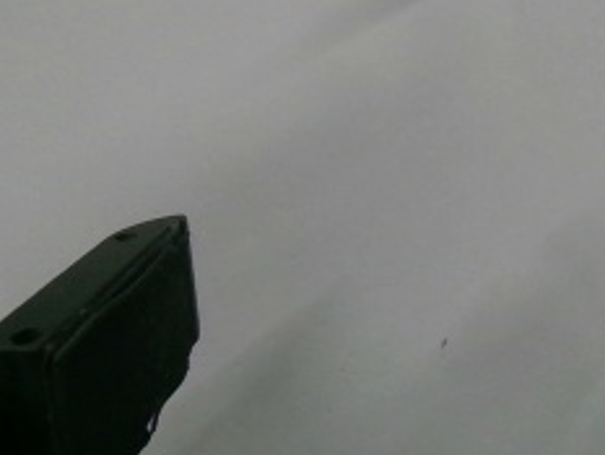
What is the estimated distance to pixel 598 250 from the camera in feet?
0.40

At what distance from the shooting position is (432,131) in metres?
0.15

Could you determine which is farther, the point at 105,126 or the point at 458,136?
the point at 105,126

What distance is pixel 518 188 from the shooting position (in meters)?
0.14

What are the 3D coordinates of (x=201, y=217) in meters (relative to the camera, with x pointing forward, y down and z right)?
(0.147, -0.003, -0.025)

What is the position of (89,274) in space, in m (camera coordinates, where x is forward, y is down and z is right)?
(0.077, 0.006, -0.027)

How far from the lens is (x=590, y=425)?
0.10 m

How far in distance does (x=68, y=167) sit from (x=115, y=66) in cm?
3.8

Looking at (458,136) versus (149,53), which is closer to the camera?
(458,136)

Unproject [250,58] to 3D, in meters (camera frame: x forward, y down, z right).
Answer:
(0.174, -0.051, -0.015)

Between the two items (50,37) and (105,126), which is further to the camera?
(50,37)

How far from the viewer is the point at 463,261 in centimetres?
12.7

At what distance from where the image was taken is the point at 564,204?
0.13 m

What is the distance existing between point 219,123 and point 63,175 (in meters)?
0.04

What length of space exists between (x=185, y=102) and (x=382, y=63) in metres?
0.06

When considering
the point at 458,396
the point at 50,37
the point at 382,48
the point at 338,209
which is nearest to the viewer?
the point at 458,396

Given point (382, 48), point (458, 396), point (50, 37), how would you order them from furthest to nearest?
1. point (50, 37)
2. point (382, 48)
3. point (458, 396)

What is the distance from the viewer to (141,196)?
0.15 m

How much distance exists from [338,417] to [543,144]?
0.281ft

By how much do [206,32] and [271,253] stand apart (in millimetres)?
85

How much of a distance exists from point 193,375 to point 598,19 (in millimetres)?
152

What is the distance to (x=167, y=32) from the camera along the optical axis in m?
0.19

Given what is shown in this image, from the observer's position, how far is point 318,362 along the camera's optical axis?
0.400ft
